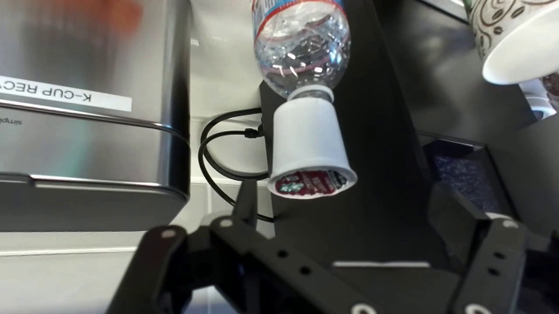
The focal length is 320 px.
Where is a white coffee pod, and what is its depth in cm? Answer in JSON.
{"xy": [313, 173], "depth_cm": 16.8}
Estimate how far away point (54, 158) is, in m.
0.194
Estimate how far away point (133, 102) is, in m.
0.234
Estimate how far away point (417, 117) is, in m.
0.223
